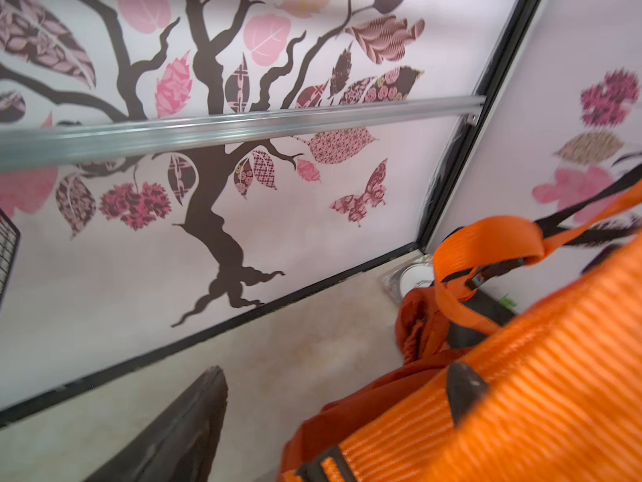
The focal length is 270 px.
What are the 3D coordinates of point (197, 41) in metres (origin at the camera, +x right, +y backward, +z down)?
(-0.145, -0.317, -0.221)

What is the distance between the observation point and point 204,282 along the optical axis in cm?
56.7

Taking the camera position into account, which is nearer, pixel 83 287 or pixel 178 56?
pixel 178 56

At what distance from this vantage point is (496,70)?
1.908ft

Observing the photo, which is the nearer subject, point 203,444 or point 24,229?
point 203,444

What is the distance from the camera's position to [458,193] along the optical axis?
30.79 inches

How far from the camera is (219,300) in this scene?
61.5cm

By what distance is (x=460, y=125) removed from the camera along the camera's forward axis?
67.5cm

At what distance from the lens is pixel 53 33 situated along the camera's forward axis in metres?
0.263

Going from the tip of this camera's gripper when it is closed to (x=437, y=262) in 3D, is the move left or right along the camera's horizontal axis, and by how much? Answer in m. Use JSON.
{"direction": "right", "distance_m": 0.115}

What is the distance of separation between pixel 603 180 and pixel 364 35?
52.8cm

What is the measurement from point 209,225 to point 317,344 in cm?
33.1

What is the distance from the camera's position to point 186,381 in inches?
20.98

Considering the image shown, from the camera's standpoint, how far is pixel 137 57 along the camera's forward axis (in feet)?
0.991

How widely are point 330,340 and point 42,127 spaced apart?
21.99 inches

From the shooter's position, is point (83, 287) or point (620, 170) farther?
point (620, 170)

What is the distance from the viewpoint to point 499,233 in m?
0.232

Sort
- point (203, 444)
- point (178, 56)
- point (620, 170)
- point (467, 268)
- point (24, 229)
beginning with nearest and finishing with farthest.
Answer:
point (203, 444) → point (467, 268) → point (178, 56) → point (24, 229) → point (620, 170)

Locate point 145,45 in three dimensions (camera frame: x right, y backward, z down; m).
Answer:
(-0.193, -0.298, -0.201)

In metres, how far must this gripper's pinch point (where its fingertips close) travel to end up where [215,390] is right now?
0.043

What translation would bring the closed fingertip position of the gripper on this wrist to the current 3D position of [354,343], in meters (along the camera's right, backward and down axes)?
(0.075, -0.524, 0.171)

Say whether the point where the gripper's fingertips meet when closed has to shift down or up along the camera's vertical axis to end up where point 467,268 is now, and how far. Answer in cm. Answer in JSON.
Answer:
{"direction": "up", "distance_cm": 2.3}

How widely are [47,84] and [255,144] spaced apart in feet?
0.775

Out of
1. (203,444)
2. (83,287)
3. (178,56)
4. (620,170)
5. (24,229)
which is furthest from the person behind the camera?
(620,170)

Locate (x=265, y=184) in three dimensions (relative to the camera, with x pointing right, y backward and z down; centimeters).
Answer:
(-10.2, -50.3, -9.9)

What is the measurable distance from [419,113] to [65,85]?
553 mm

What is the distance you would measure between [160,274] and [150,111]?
0.273 m
